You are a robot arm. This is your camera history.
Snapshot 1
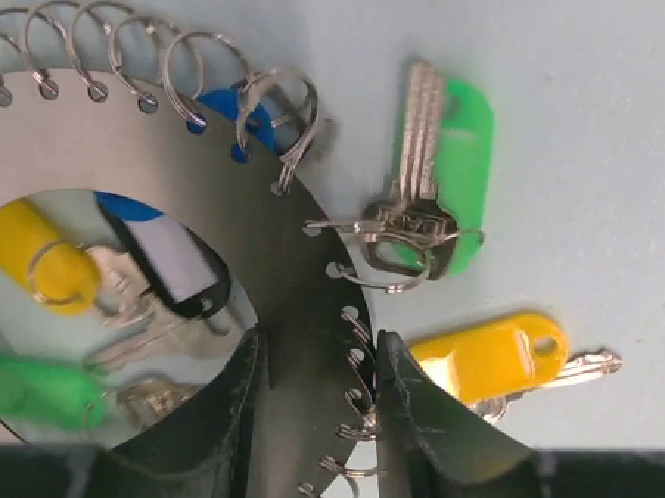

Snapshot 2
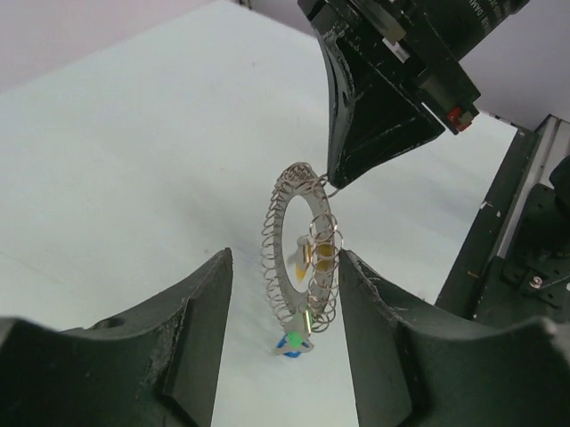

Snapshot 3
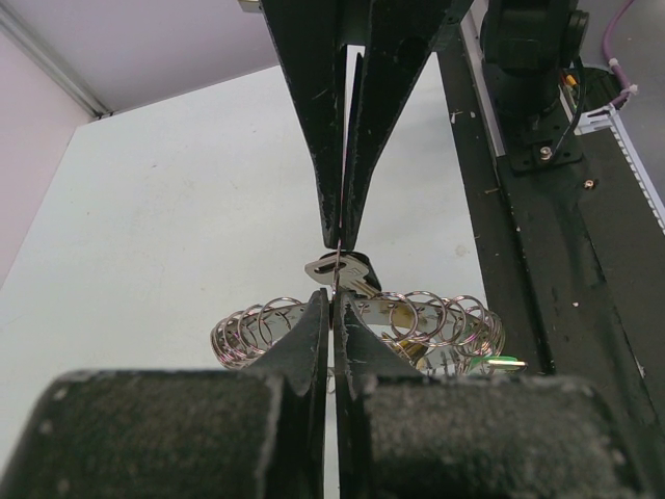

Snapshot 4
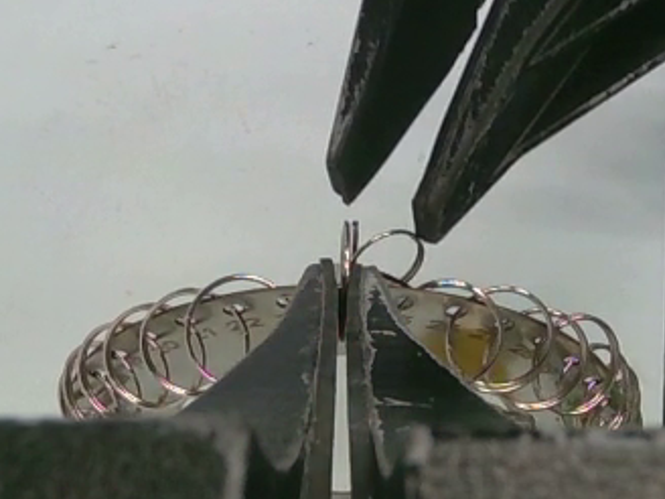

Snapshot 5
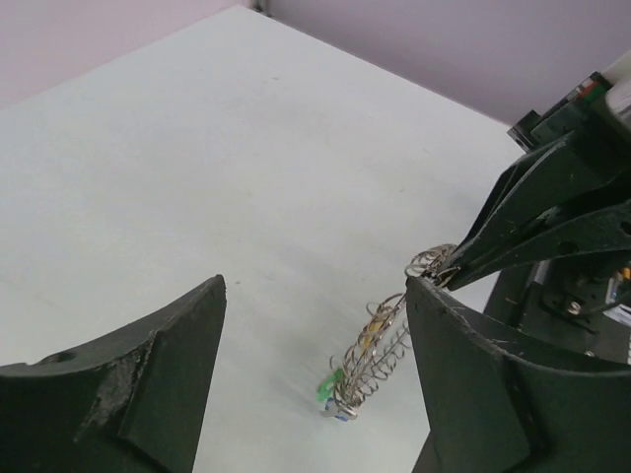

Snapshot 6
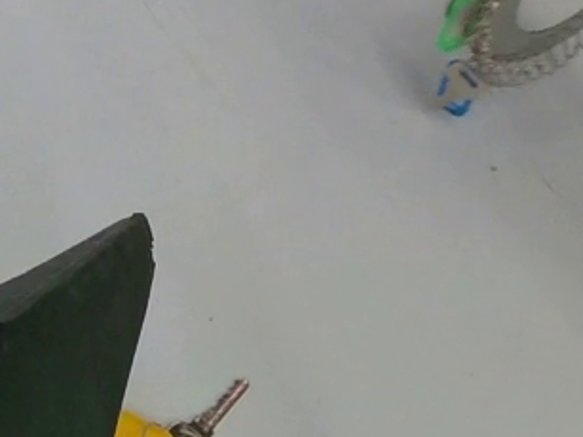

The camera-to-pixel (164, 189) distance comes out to 42.5 centimetres.
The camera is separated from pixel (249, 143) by 44.4 centimetres.
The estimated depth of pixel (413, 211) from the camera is 43.1 centimetres.
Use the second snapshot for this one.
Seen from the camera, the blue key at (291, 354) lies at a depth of 34.9 centimetres.
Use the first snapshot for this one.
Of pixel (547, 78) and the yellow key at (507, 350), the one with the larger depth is the yellow key at (507, 350).
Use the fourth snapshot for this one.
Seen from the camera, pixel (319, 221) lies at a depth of 52.7 centimetres.
